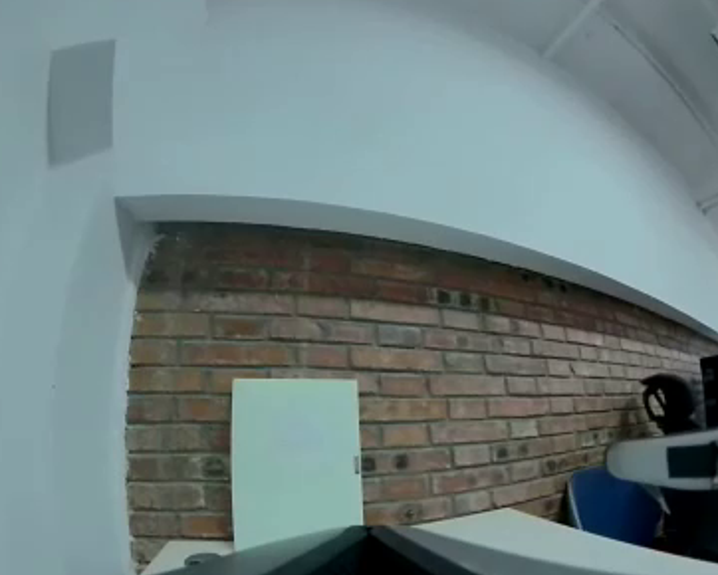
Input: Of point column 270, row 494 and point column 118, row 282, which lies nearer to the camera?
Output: Point column 270, row 494
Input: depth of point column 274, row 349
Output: 598 millimeters
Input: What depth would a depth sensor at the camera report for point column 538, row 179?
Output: 863 millimeters
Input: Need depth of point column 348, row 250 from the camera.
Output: 744 millimeters
